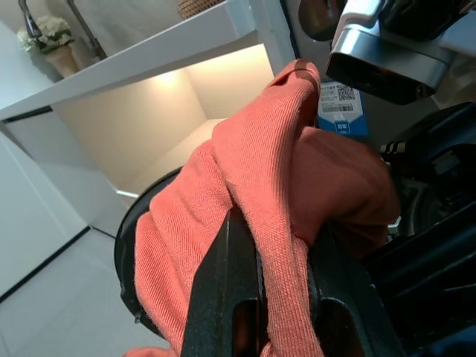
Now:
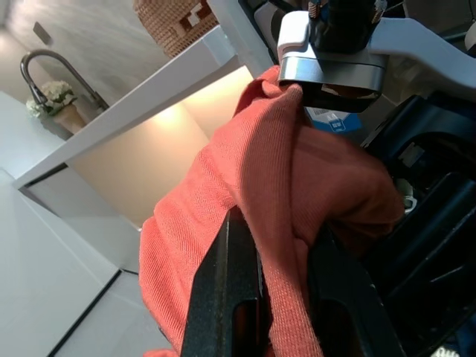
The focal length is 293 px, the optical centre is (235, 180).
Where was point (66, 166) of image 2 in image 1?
[50, 109]
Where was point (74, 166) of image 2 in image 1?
[59, 111]
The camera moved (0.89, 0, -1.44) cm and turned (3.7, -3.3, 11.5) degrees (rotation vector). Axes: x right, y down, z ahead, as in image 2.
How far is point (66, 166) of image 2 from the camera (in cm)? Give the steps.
Match in image 1: (50, 109)
Lens distortion: small
Without the rotation = (50, 109) rotated by (-3.7, 3.3, -11.5) degrees = (66, 165)
Shift in y = 165 - 166 = -1 px, too small to triangulate
Depth: about 96.7 cm
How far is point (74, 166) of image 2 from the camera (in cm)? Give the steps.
Match in image 1: (59, 111)
Lens distortion: small
Without the rotation = (59, 111) rotated by (-3.7, 3.3, -11.5) degrees = (75, 166)
Shift in x = 75 - 74 = 1 px, too small to triangulate
Depth: about 94.0 cm
